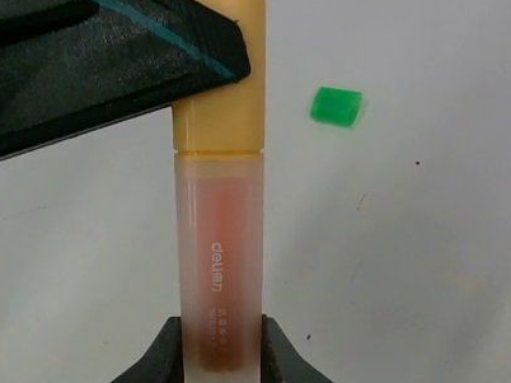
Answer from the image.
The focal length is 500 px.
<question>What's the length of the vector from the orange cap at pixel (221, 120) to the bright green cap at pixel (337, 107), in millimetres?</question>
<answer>The 3D distance between the orange cap at pixel (221, 120) and the bright green cap at pixel (337, 107) comes to 256 millimetres.</answer>
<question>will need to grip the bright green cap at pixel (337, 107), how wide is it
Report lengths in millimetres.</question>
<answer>The bright green cap at pixel (337, 107) is roughly 34 millimetres across.</answer>
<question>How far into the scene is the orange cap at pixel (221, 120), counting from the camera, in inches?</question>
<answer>From the viewpoint of this photo, the orange cap at pixel (221, 120) is 4.8 inches away.</answer>
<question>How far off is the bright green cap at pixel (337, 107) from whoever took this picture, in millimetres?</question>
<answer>The depth of the bright green cap at pixel (337, 107) is 354 millimetres.</answer>
